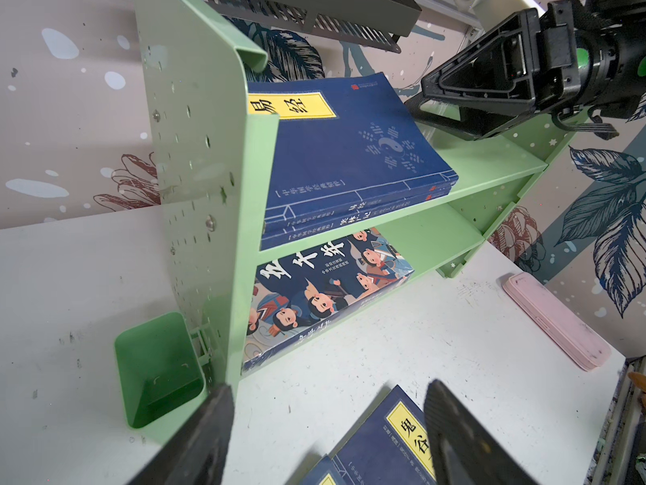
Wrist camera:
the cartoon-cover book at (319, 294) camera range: 11.5 inches
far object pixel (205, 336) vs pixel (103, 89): Pixel (103, 89)
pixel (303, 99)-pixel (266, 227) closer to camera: Pixel (266, 227)
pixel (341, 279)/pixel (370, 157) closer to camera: Pixel (370, 157)
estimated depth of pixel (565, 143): 15.5 inches
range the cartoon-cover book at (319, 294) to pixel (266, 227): 6.5 inches
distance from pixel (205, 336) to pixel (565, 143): 21.0 inches
